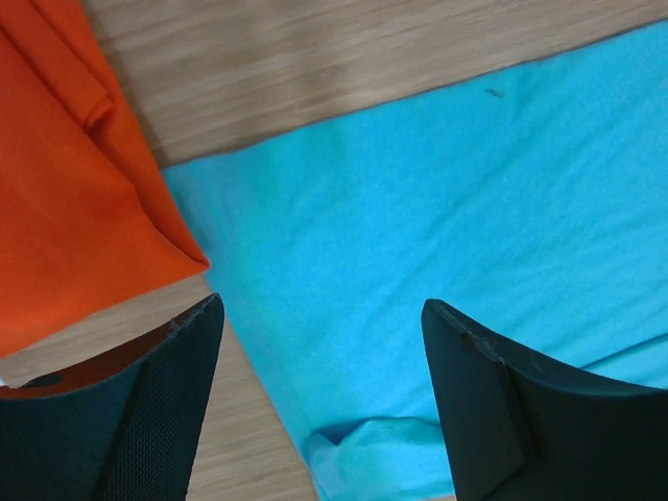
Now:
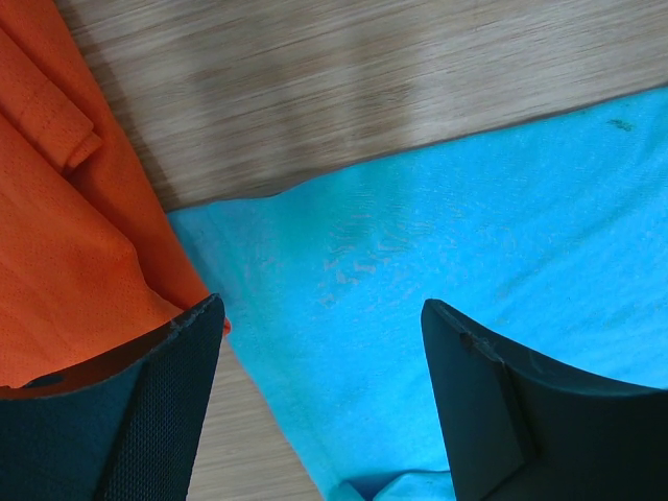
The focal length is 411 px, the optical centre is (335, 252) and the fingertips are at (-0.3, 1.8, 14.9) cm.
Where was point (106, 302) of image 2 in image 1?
[111, 229]
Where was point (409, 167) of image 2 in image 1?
[343, 128]
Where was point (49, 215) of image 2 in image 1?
[71, 160]
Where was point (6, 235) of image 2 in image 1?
[36, 177]
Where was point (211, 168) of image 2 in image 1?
[193, 132]
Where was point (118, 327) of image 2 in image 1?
[120, 250]
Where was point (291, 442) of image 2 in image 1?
[266, 387]
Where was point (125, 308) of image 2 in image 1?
[126, 233]
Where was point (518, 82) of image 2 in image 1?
[415, 63]
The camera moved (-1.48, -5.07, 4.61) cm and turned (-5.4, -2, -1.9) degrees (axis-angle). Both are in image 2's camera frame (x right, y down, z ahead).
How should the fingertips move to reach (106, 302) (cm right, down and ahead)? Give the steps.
In image 1: (111, 229)
Lens distortion: small
With the camera's turn undone = (111, 229) rotated by (5.4, 2, 1.9) degrees = (129, 183)
Shift in y = 183 − 302 = -119 px
Pixels from centre = 183 − 252 = -69 px
Depth = (focal length × move down − pixels from centre × move ahead) ÷ shift = (411 × (-5.07) − (-69) × 4.61) ÷ (-119) = (-2083.77 − (-318.09)) ÷ (-119) = -1765.68 ÷ (-119) = 14.8 cm
Right of the camera = (x − centre x) × depth ÷ focal length = (106 − 335) × 14.8 ÷ 411 = -8.2 cm
Down from the camera = (y − centre y) × depth ÷ focal length = (302 − 252) × 14.8 ÷ 411 = 1.8 cm
From the fingertips = (right, down, depth) − fingertips = (-8.2, 1.8, 14.8) − (-0.3, 1.8, 14.9) = (-7.9, 0.0, -0.1) cm
If I closed now, would that point be between the fingertips? no
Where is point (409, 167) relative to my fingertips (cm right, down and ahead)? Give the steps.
In image 1: (343, 128)
Lens distortion: small
With the camera's turn undone = (343, 128) rotated by (5.4, 2, 1.9) degrees = (363, 85)
Shift in y = 85 − 167 = -82 px
Pixels from centre = 85 − 252 = -167 px
Depth = (focal length × move down − pixels from centre × move ahead) ÷ shift = (411 × (-5.07) − (-167) × 4.61) ÷ (-82) = (-2083.77 − (-769.87)) ÷ (-82) = -1313.9 ÷ (-82) = 16.0 cm
Right of the camera = (x − centre x) × depth ÷ focal length = (409 − 335) × 16.0 ÷ 411 = 2.9 cm
Down from the camera = (y − centre y) × depth ÷ focal length = (167 − 252) × 16.0 ÷ 411 = -3.3 cm
From the fingertips = (right, down, depth) − fingertips = (2.9, -3.3, 16.0) − (-0.3, 1.8, 14.9) = (3.2, -5.1, 1.1) cm
If I closed now, would that point be between the fingertips? no
